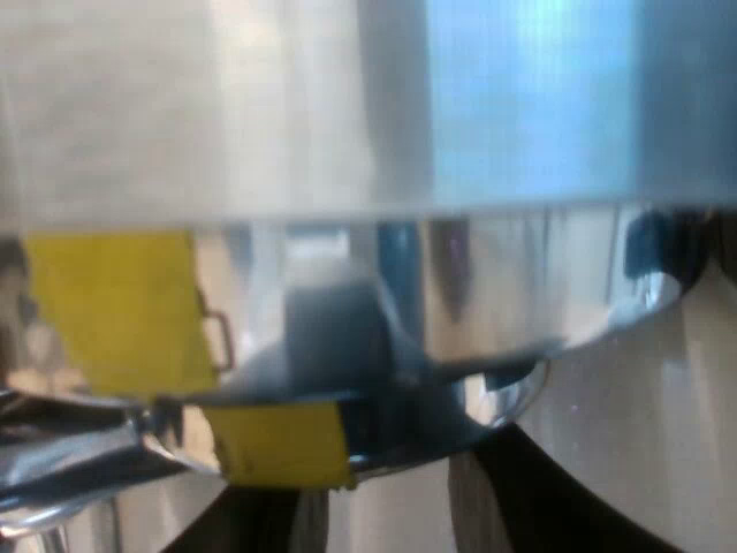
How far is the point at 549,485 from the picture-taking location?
78mm

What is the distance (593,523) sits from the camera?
7.0 cm

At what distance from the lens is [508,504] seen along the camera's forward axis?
76mm

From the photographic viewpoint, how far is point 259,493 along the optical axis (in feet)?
0.260
